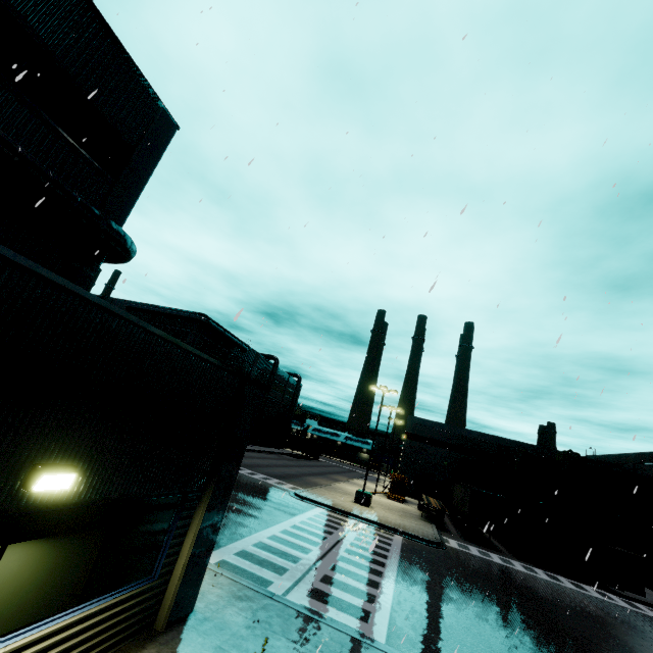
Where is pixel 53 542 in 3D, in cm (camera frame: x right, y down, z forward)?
(-360, 285, 431)

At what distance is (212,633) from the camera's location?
6523 millimetres

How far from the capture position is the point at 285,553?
41.3 feet

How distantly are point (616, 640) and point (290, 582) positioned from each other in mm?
14268

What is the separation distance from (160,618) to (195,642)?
31.2 inches

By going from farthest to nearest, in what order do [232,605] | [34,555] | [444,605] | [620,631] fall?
[620,631] > [444,605] > [232,605] > [34,555]

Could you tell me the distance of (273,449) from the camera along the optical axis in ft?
210

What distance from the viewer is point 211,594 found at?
788cm

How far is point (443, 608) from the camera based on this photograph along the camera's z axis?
1163 cm

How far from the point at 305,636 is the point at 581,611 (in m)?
17.0

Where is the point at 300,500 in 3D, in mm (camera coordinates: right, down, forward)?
(-1860, 12438, 23344)

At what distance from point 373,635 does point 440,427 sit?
42154 mm

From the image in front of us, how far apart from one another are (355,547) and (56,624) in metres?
14.3

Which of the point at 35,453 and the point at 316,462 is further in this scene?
the point at 316,462

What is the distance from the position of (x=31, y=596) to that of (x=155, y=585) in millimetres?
2452

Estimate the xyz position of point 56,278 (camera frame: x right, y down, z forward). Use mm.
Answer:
(-2901, -521, 3510)

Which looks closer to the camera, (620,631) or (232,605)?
(232,605)

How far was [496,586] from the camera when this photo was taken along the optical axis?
16.2m

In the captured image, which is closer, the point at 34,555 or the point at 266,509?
the point at 34,555

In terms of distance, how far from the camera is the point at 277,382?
2579 inches

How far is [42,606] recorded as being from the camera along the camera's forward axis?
4301mm

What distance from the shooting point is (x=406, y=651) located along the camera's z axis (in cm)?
832

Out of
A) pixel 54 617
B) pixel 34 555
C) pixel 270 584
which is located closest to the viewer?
pixel 34 555
